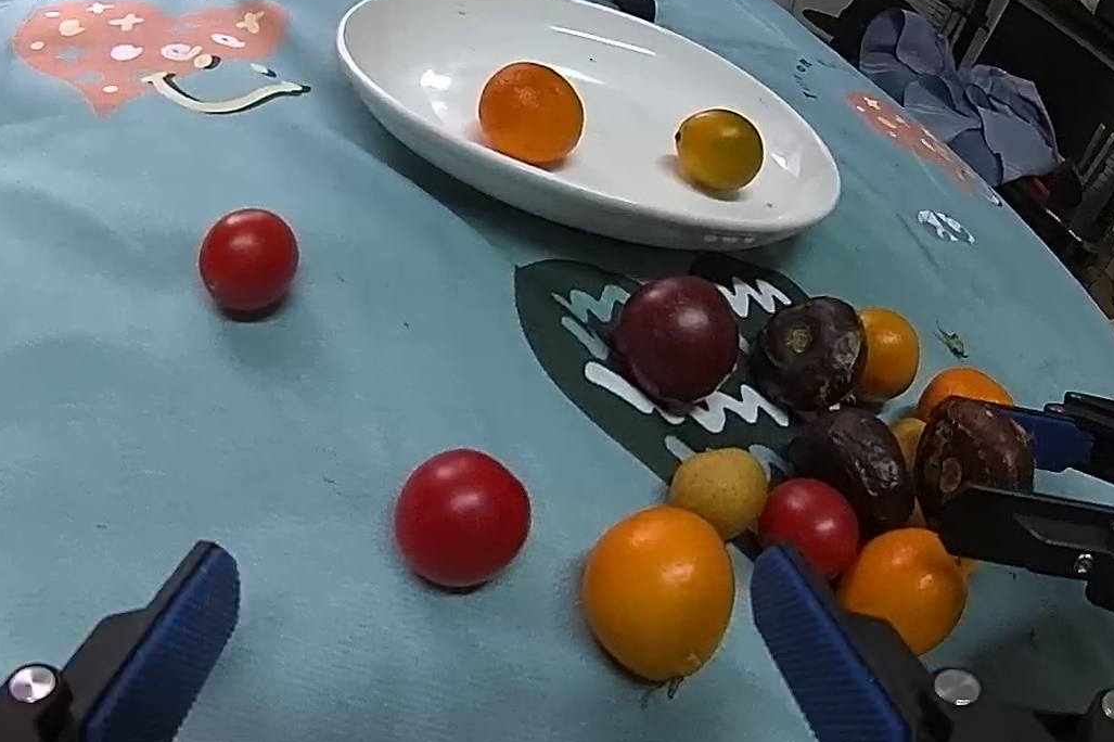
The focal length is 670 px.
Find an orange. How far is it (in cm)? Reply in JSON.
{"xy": [657, 579], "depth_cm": 13.2}
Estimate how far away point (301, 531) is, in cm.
15.0
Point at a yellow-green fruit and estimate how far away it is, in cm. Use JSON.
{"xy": [724, 486], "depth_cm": 16.4}
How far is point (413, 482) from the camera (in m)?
0.145
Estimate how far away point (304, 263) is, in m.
0.211
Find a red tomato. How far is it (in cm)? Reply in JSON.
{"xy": [459, 521], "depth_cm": 13.8}
